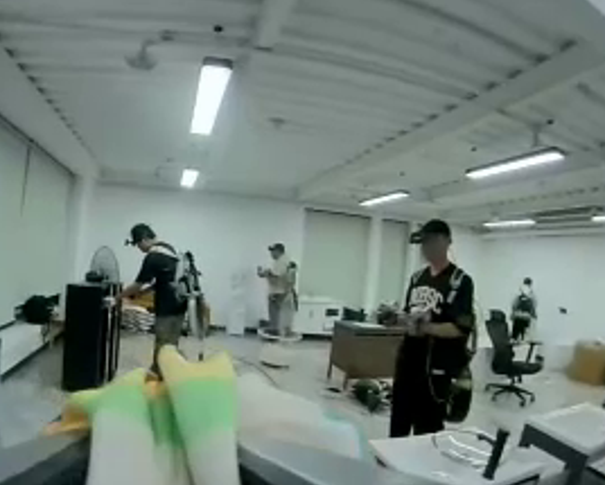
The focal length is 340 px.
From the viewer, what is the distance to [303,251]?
5791mm

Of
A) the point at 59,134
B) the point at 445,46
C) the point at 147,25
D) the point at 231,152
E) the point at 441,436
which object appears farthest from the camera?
the point at 231,152

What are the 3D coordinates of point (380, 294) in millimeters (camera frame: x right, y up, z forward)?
(1298, -834, 5944)

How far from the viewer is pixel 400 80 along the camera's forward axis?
2.796m

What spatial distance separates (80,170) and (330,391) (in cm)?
472.3

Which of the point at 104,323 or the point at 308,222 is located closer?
the point at 104,323

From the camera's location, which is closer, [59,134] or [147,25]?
[147,25]

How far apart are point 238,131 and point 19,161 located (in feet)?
8.522

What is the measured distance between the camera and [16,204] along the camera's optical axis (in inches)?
109.65

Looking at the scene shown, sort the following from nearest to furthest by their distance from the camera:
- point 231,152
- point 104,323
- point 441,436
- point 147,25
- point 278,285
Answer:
point 441,436 < point 147,25 < point 104,323 < point 231,152 < point 278,285

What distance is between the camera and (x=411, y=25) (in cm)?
214.9

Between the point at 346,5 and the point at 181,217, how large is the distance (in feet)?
13.074

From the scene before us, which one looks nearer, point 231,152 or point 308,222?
point 231,152

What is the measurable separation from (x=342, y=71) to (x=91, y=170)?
4010mm

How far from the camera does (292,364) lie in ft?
16.432

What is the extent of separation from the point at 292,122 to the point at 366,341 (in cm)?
275.8

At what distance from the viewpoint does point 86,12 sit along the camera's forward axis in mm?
1689

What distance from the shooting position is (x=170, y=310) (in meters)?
2.894

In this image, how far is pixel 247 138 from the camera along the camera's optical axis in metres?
4.326

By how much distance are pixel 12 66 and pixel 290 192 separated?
14.230 feet

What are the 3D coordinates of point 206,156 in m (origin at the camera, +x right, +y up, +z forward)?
(-1.358, 1.302, 4.937)

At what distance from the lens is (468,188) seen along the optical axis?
537.5cm

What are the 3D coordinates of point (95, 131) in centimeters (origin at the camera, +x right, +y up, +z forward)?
(-255.5, 152.3, 378.4)
